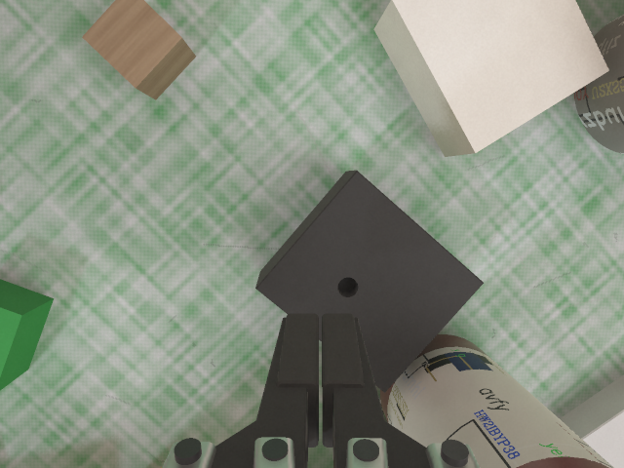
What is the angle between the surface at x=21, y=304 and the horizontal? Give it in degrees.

90 degrees.

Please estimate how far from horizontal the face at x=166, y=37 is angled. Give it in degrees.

0 degrees.

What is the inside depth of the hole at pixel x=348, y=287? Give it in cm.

0.8 centimeters.

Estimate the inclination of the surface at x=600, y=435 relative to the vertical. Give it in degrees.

89 degrees.

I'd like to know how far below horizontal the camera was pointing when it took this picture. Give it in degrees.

82 degrees.

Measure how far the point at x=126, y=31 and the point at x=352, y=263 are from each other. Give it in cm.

11.4 centimeters.

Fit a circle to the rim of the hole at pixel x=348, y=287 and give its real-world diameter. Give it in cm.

0.8 centimeters.

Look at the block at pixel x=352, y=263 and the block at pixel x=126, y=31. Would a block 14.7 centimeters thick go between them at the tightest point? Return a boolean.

False

